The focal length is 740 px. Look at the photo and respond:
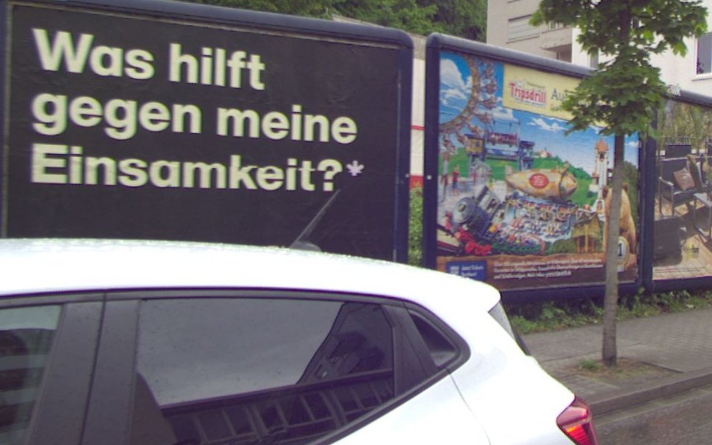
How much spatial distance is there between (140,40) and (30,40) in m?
0.89

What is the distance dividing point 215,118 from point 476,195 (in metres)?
2.84

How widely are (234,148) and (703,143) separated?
7213 mm

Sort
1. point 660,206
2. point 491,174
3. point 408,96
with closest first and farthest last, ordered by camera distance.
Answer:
point 408,96 < point 491,174 < point 660,206

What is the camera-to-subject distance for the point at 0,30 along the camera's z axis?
6814 millimetres

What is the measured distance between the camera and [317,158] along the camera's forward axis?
24.9 ft

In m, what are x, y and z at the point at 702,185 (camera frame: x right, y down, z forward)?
(5.25, -0.54, 10.68)

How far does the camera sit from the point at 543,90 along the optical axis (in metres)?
8.73

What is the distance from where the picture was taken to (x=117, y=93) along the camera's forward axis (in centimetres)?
710

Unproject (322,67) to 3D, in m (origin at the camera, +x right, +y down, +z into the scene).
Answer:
(-0.32, -1.50, 7.58)

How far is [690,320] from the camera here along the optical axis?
29.8ft

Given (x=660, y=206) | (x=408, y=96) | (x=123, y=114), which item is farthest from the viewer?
(x=660, y=206)

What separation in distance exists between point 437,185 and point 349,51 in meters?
1.60

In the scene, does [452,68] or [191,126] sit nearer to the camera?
[191,126]

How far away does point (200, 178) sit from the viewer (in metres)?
7.28

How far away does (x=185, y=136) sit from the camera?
7.28m

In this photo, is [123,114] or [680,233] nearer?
[123,114]

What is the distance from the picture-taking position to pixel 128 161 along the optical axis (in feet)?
23.5

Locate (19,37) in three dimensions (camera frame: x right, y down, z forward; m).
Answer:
(-2.87, -1.54, 6.85)

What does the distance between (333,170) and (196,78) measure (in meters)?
1.56

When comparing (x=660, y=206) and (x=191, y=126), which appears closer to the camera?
(x=191, y=126)

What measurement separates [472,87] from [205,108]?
9.32 feet

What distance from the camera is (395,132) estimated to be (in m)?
7.74
